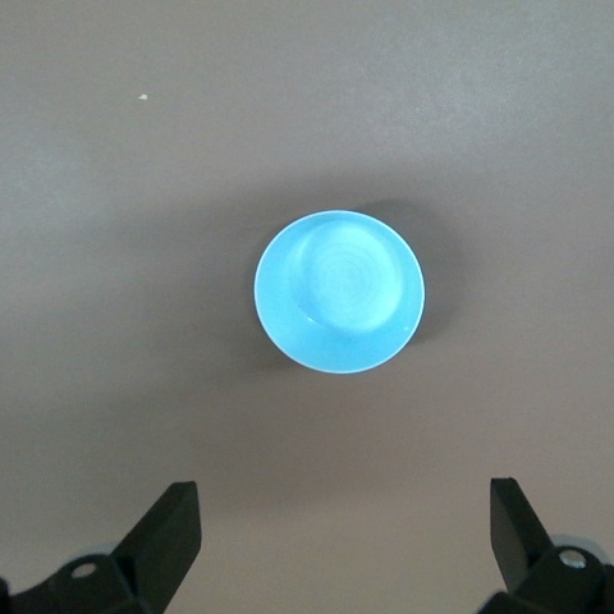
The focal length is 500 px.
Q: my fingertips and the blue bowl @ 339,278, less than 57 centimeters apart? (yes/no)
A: Yes
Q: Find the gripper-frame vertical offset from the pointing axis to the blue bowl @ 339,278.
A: 5.7 centimeters up
